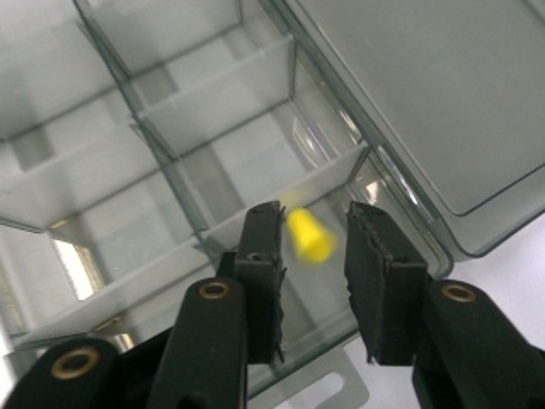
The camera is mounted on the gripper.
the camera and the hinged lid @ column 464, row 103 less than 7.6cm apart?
No
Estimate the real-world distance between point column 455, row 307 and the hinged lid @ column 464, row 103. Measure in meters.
0.136m
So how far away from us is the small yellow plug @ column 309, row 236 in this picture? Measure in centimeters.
12.9cm
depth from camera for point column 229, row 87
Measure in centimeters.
14.0cm
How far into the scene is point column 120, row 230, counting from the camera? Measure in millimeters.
160mm
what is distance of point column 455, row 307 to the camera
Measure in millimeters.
62mm
